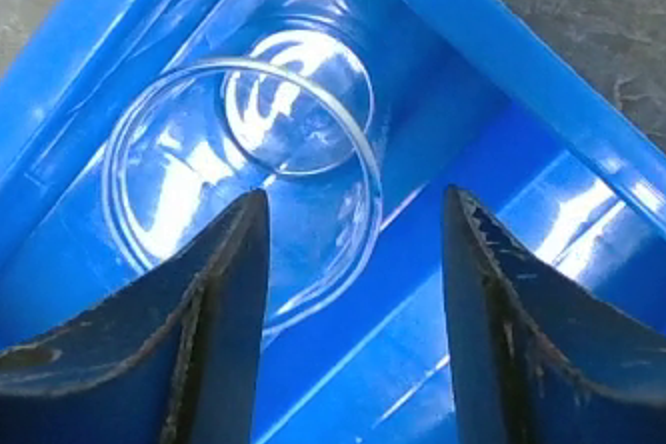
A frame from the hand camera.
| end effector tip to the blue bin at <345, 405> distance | 5 inches. |
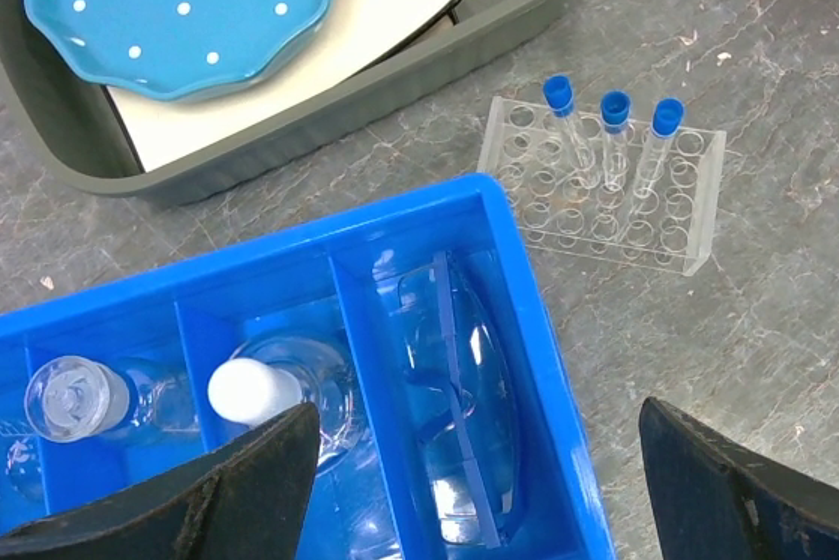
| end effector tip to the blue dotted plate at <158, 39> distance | 13 inches. |
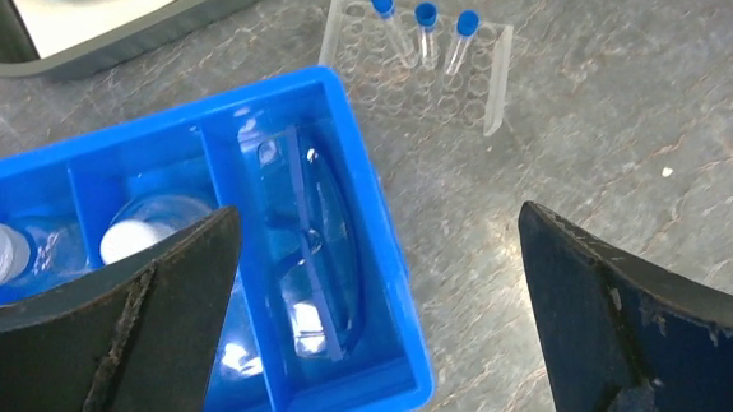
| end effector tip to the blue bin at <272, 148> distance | 9 inches. |
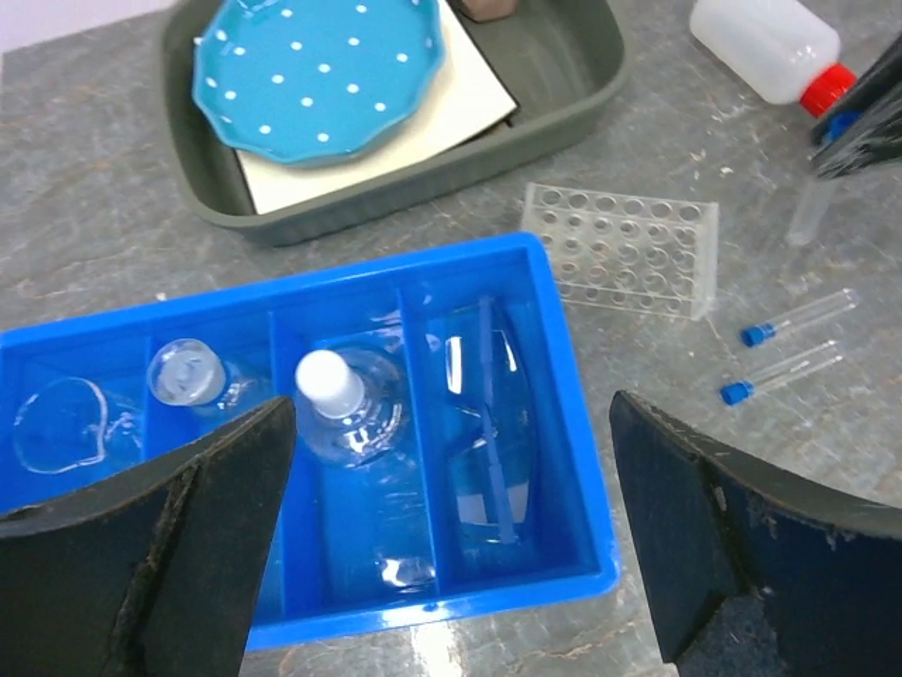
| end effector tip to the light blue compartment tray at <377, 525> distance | 9 inches. |
